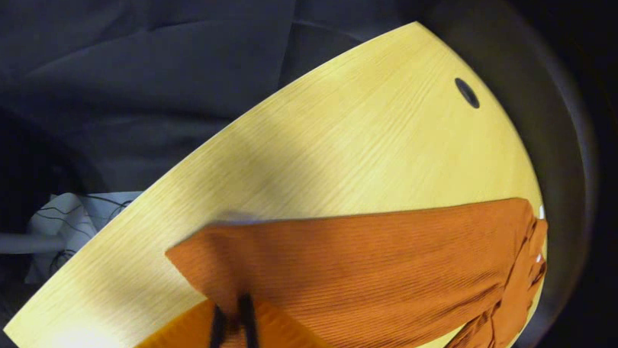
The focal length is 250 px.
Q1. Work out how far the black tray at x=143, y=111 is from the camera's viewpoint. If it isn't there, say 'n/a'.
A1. n/a

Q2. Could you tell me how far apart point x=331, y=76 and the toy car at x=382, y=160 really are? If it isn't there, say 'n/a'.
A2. n/a

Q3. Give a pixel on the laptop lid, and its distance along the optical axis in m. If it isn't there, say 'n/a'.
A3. n/a

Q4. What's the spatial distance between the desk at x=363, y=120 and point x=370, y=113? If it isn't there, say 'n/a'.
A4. 0.014 m.

